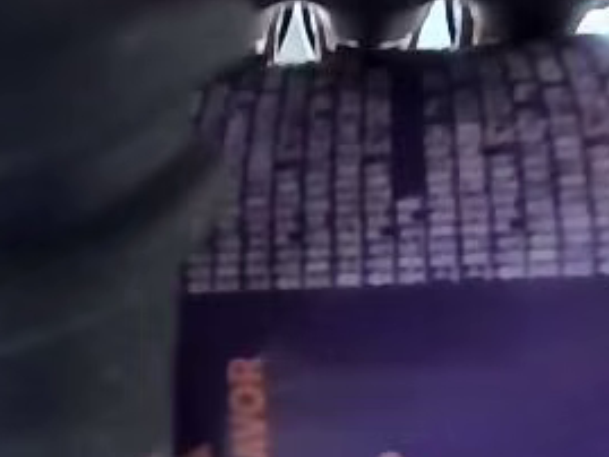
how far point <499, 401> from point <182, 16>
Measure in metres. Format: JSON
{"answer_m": 0.046}
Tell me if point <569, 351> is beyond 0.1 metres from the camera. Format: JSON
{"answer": false}
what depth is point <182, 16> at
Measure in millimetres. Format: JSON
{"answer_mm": 56}
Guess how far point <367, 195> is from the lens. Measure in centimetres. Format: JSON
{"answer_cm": 7.6}
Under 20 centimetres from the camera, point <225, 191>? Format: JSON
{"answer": true}
